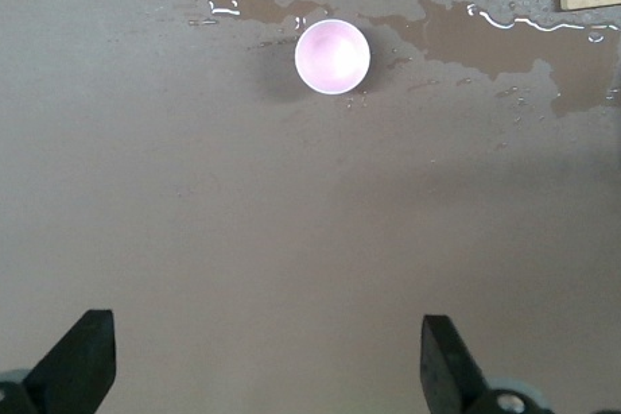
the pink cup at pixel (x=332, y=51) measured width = 7.8 centimetres
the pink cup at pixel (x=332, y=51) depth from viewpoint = 57.2 centimetres
